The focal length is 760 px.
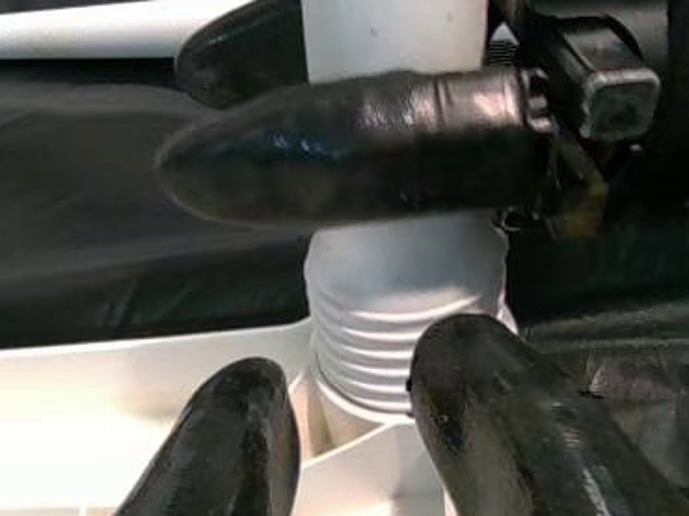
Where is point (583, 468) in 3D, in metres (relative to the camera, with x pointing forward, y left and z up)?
(0.066, -0.021, -0.018)

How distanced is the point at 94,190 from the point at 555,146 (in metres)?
0.23

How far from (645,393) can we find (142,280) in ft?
0.54

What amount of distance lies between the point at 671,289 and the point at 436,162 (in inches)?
5.37

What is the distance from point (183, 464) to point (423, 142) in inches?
2.86

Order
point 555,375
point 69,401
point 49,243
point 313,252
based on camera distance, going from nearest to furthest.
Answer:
point 555,375
point 313,252
point 69,401
point 49,243

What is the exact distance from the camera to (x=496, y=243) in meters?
0.16

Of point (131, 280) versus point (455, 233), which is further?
point (131, 280)

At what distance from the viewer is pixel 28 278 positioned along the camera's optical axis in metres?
0.27

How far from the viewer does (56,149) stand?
34.2 cm

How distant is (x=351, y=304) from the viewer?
0.16m

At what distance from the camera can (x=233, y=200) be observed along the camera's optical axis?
128mm

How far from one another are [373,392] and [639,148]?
73 mm

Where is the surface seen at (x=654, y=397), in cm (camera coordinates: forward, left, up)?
(21.2, -8.5, -3.8)

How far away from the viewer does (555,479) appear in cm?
6.6

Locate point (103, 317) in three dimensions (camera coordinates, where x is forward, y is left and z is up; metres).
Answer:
(0.259, 0.084, -0.021)

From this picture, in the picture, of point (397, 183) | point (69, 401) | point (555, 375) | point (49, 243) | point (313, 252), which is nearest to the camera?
point (555, 375)

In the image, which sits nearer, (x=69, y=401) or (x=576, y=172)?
(x=576, y=172)

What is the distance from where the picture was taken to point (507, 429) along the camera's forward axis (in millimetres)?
73

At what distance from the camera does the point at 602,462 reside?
0.218 feet

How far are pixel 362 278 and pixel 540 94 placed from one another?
0.158 feet

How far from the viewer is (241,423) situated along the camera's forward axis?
0.256ft
